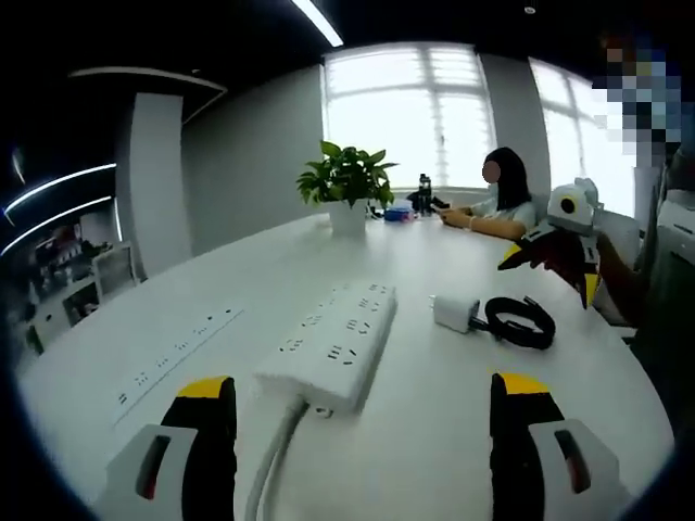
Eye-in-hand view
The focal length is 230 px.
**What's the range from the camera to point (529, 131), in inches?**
Roughly 58 inches.

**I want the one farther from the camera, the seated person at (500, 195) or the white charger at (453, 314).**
I think the seated person.

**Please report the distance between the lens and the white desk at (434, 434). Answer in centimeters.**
About 13 centimeters from the camera.

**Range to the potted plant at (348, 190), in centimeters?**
Around 75 centimeters.

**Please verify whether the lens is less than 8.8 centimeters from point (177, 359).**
no

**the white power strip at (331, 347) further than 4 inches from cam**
yes

